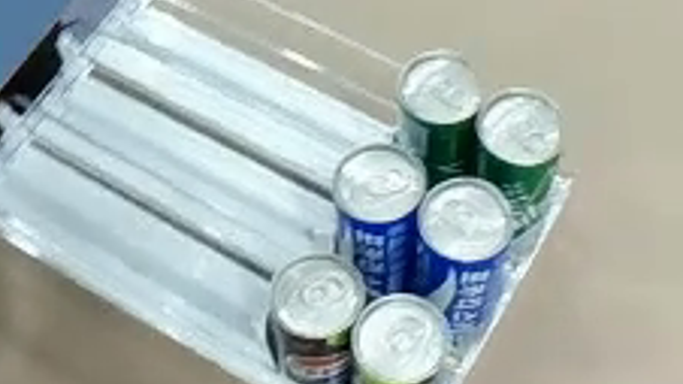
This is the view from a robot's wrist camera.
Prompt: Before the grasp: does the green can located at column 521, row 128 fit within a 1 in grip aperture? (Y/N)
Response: N

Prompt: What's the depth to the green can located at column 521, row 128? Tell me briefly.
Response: I'd estimate 24.0 in.

